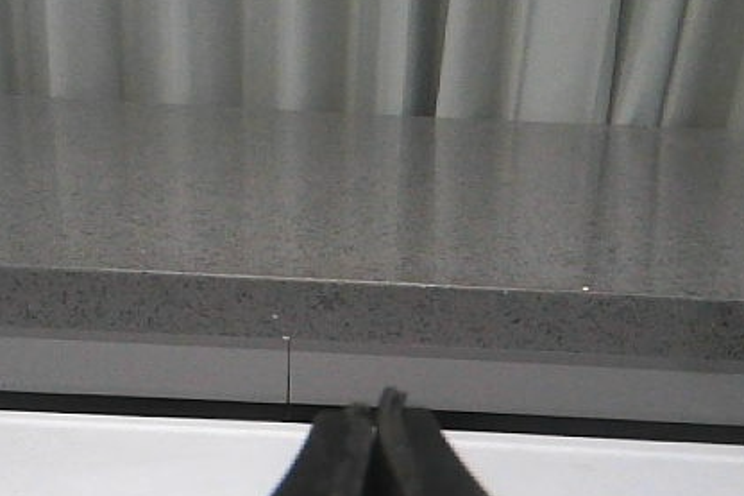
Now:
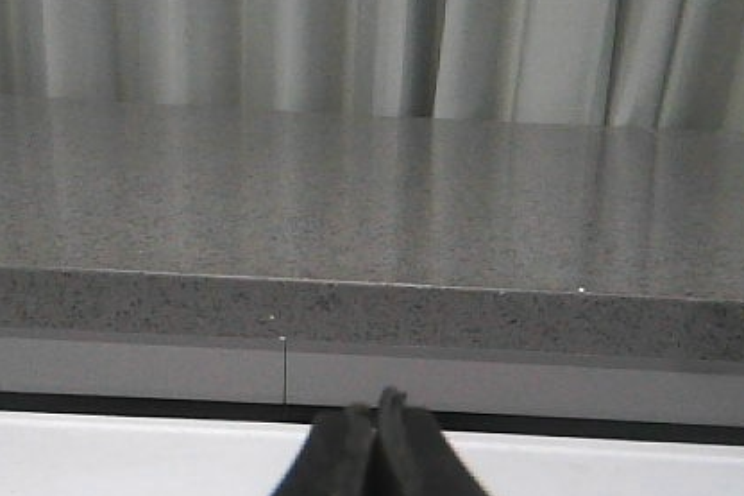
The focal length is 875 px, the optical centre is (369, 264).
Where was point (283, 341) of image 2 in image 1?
[286, 340]
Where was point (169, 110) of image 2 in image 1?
[171, 109]
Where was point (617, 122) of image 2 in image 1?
[621, 121]
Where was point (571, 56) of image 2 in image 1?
[574, 55]
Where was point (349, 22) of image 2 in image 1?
[352, 21]
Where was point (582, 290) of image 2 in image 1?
[585, 289]
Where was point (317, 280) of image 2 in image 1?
[320, 279]
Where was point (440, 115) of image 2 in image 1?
[443, 114]
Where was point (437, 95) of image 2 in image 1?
[440, 94]
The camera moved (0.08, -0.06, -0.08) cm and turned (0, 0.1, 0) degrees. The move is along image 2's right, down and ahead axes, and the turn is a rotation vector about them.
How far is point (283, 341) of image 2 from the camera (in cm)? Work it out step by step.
In image 1: (286, 340)
Lens distortion: small
With the camera's turn undone = (286, 340) rotated by (0, -0.1, 0) degrees = (284, 340)
Disparity in x = 284 − 283 = 1 px, too small to triangulate
Depth ≈ 53.4 cm
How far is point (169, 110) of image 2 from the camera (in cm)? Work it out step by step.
In image 1: (171, 109)
Lens distortion: small
With the camera's turn undone = (171, 109) rotated by (0, -0.1, 0) degrees = (169, 109)
Disparity in y = 109 − 110 = -1 px, too small to triangulate
Depth ≈ 108.5 cm
